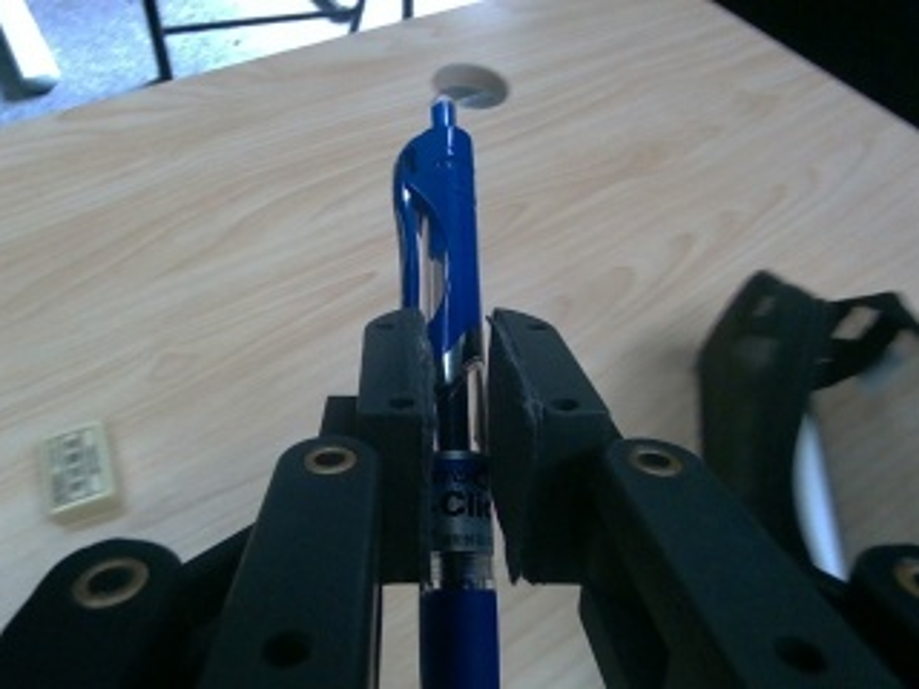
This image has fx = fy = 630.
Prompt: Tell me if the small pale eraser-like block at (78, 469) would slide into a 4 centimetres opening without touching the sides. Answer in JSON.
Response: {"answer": true}

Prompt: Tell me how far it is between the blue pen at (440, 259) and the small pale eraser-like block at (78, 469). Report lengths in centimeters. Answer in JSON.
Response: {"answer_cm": 17}

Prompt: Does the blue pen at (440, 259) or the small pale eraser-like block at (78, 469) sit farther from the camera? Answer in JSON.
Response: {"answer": "small pale eraser-like block"}

